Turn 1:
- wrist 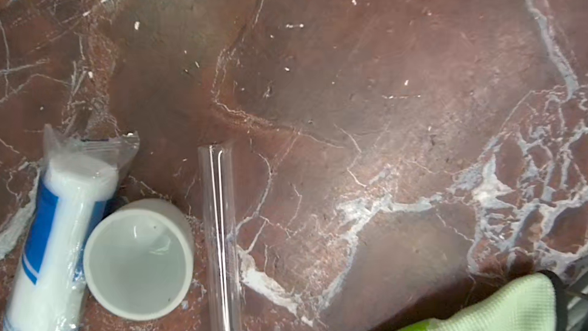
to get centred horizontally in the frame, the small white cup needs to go right.
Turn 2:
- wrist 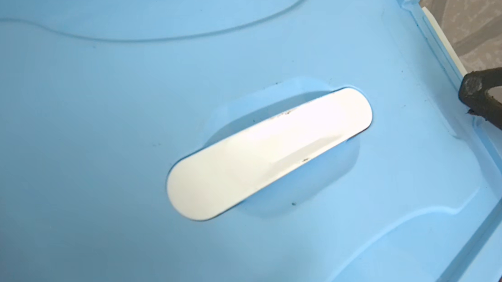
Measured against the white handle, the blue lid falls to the left in the image.
